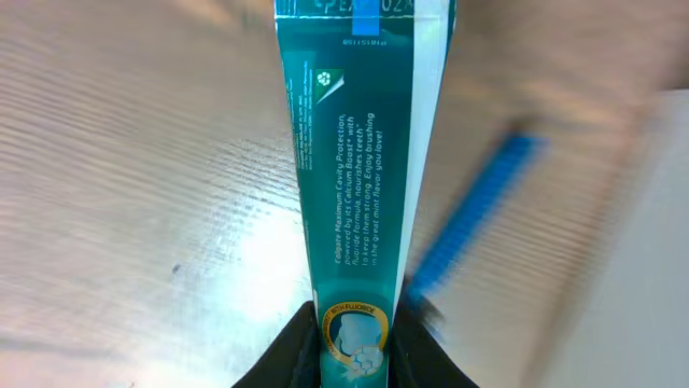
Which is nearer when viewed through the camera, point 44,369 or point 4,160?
point 4,160

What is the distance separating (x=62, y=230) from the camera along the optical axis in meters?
0.170

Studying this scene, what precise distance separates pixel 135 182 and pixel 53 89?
2.05 inches

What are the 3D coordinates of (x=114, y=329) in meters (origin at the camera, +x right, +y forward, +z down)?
(-0.124, 0.184, 0.072)

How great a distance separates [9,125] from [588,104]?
26.6 centimetres

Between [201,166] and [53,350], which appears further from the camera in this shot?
[53,350]

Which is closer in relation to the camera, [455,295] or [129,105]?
[129,105]

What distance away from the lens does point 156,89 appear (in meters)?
0.155

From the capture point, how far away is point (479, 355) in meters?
0.192

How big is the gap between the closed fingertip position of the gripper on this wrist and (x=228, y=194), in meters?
0.097

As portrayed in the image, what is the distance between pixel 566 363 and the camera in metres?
0.194

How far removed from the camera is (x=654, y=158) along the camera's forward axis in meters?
0.166

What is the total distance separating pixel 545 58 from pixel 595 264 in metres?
0.108

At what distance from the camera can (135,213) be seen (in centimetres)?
16.9

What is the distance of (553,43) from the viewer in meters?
0.154

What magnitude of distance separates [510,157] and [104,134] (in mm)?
190

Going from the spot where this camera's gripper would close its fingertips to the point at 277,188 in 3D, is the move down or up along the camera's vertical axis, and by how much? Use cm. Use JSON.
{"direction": "up", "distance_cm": 3.7}

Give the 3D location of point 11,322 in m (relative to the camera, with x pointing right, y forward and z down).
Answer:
(-0.176, 0.182, 0.067)

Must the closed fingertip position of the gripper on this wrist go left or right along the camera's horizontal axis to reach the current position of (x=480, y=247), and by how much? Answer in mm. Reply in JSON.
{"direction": "right", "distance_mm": 69}

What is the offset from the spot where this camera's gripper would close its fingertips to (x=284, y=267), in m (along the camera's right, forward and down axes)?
(-0.031, 0.082, 0.003)

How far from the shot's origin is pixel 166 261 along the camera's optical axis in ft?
0.574

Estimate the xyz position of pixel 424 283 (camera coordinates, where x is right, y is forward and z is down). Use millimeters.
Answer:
(40, 181, 46)

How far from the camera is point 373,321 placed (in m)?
0.064

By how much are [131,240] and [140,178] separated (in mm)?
33

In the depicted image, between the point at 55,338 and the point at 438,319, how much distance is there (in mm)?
205
